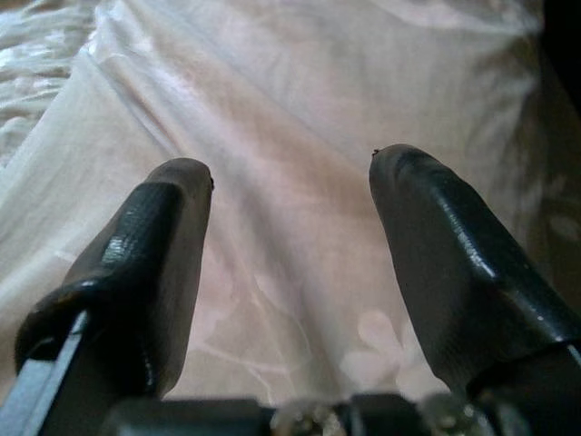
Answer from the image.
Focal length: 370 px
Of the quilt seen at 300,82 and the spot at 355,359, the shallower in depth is the spot at 355,359.
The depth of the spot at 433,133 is 0.207 metres.
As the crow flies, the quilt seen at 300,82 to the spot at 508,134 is 0.128 metres.
